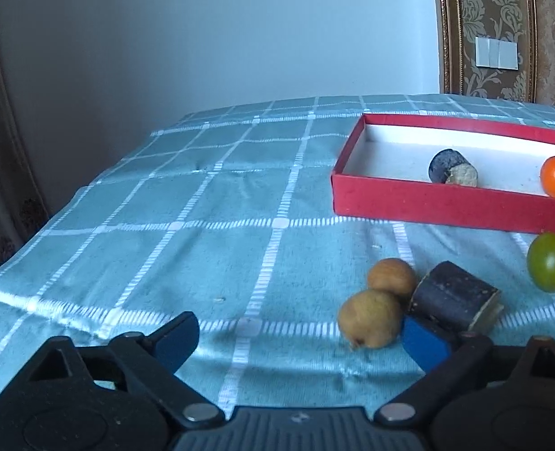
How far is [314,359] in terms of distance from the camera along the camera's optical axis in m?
0.149

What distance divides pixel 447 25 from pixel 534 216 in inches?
30.68

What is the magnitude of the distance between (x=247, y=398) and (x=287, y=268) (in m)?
0.094

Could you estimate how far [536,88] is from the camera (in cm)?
85.2

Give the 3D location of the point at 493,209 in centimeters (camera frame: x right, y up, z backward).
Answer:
(14.8, 1.2, -19.8)

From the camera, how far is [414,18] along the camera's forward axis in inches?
29.88

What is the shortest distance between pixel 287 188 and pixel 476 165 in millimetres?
197

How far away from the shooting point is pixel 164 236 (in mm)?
269

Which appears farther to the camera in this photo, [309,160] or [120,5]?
[120,5]

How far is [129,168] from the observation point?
0.438 metres

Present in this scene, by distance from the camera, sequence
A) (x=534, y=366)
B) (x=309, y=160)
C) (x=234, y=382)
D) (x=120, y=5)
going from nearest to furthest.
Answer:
(x=534, y=366) < (x=234, y=382) < (x=309, y=160) < (x=120, y=5)

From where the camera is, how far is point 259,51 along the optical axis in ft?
2.585

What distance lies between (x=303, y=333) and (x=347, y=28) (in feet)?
2.809

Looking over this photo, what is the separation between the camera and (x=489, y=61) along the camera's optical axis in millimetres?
751

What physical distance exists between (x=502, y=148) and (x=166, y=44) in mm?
798

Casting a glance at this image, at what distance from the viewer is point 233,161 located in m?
0.383

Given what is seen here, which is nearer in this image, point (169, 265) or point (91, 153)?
point (169, 265)

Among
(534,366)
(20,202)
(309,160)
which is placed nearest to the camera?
(534,366)

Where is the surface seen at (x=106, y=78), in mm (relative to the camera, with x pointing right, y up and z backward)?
(-469, 397, -766)

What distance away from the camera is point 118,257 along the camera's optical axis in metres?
0.250

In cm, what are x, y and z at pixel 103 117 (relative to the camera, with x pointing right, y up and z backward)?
(-49.0, 30.2, -81.6)

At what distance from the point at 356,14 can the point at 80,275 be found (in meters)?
0.871

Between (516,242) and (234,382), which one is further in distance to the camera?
(516,242)
